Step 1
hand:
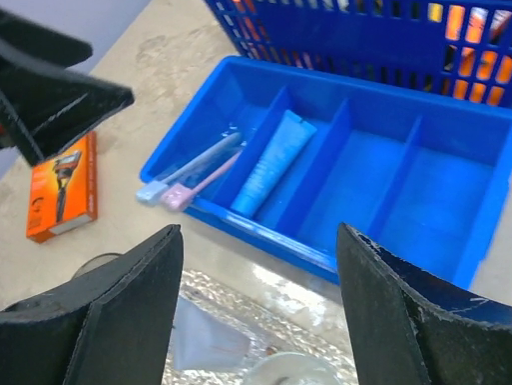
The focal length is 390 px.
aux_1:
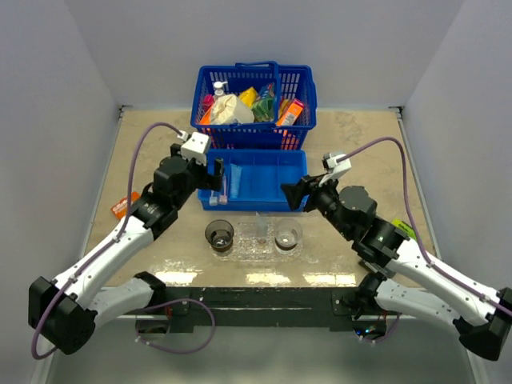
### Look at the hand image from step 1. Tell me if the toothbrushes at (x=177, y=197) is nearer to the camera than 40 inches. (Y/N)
Y.

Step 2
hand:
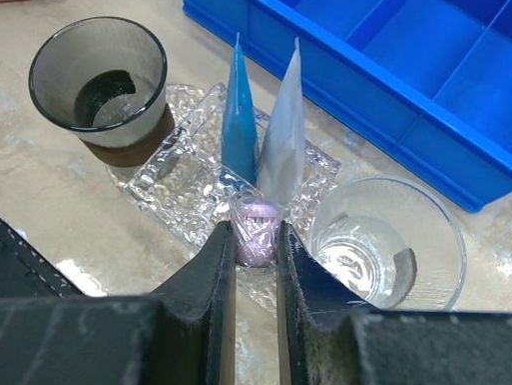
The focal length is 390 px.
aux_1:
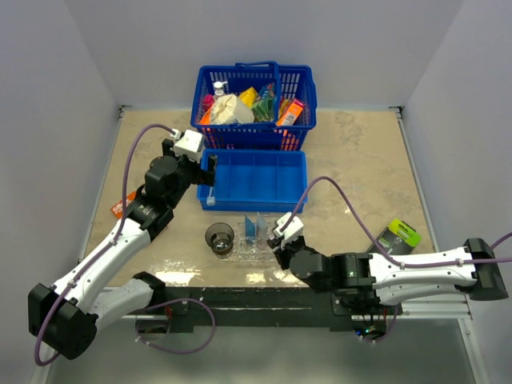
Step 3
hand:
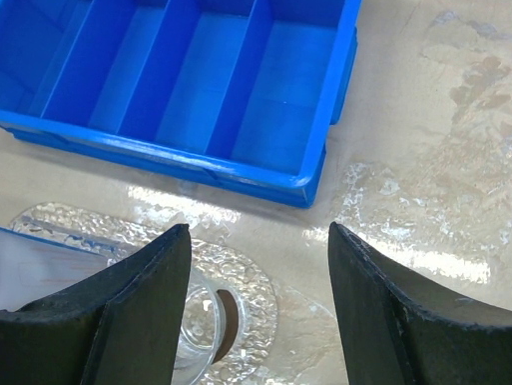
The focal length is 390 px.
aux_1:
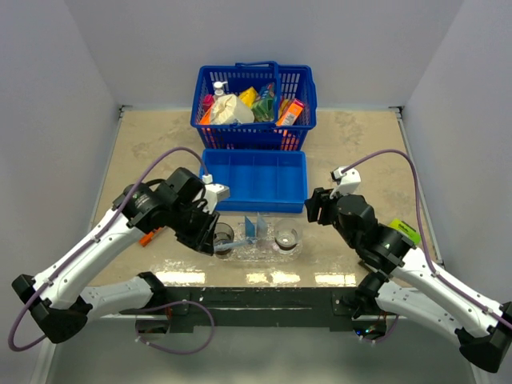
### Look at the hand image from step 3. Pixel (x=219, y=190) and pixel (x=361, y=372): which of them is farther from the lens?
Pixel (x=219, y=190) is the more distant one.

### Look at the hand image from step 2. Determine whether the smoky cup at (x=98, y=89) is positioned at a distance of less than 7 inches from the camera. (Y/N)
N.

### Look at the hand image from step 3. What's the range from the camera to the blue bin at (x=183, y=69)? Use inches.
It's about 15.9 inches away.

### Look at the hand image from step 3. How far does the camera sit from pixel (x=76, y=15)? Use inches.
That's 18.0 inches.

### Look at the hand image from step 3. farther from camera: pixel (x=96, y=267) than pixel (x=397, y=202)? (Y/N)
N.

